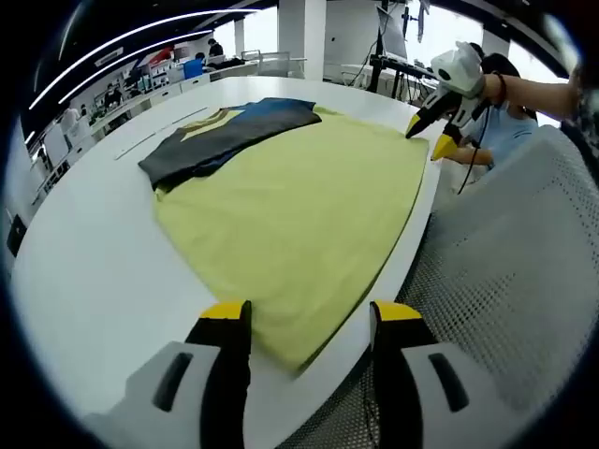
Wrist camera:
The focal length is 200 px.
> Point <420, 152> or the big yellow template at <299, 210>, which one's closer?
the big yellow template at <299, 210>
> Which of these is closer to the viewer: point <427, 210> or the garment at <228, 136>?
point <427, 210>
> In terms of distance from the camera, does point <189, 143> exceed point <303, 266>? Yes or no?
yes
